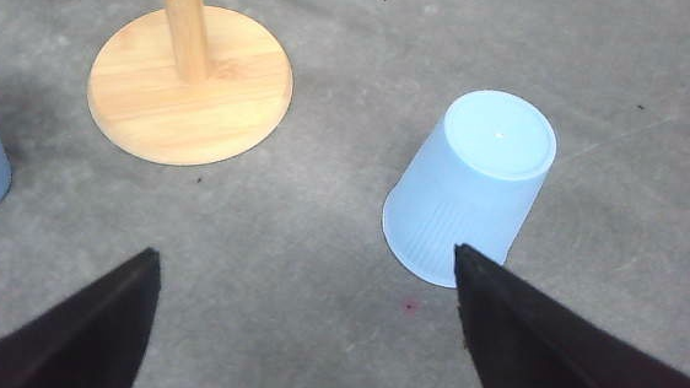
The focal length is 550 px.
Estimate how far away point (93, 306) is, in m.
0.095
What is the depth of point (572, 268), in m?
0.361
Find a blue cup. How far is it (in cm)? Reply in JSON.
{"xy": [470, 186], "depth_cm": 28.0}
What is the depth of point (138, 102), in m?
0.398
